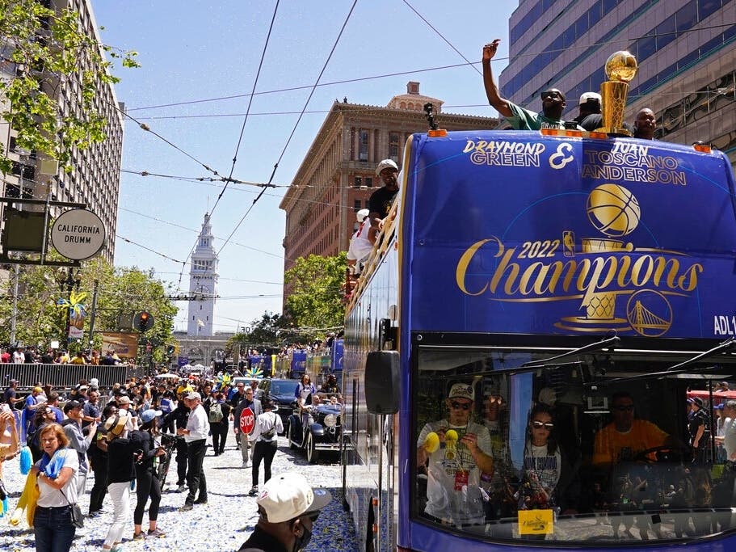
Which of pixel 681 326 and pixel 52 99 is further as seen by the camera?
pixel 52 99

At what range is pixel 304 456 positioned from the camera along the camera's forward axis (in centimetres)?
2109

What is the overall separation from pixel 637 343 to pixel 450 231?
1409 mm

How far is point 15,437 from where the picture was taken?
12.0m

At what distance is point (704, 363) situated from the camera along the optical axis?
5082mm

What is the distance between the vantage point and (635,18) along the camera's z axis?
39.9m

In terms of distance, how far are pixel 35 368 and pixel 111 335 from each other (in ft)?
77.0

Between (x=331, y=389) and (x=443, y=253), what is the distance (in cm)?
2439

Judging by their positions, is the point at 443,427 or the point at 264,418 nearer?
the point at 443,427

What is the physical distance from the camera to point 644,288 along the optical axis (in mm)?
5113

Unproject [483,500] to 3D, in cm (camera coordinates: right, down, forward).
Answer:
(70, 137, 468)

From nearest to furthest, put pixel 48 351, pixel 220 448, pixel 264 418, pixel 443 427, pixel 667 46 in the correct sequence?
pixel 443 427 < pixel 264 418 < pixel 220 448 < pixel 667 46 < pixel 48 351

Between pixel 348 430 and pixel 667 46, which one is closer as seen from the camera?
pixel 348 430

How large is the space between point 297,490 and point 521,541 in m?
1.82

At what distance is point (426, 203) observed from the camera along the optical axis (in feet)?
17.0

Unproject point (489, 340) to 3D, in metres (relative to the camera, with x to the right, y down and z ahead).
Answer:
(0.77, 0.41, 4.86)

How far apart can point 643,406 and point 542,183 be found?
5.51 feet

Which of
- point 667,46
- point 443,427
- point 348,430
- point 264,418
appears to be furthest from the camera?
point 667,46

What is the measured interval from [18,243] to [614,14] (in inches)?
1542

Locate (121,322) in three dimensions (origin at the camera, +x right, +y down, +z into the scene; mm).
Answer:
(-17837, 3333, 55562)

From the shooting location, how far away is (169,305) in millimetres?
70750

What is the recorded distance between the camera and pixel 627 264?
5.16 meters

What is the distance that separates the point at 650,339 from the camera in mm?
4988
